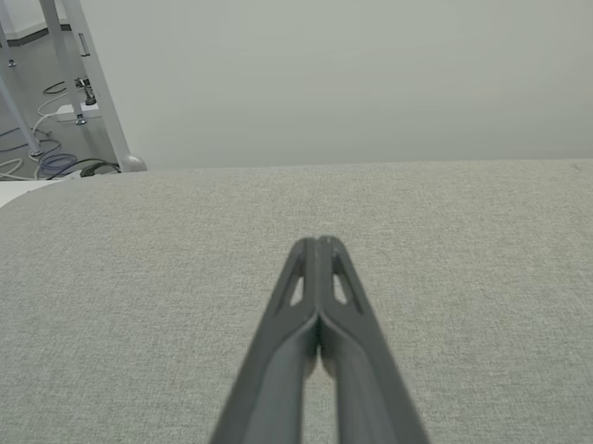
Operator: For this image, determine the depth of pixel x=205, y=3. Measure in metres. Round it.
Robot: 0.60 metres
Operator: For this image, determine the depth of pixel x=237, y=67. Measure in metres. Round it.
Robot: 0.65 metres
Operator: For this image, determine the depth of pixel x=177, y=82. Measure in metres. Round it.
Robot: 0.68 metres
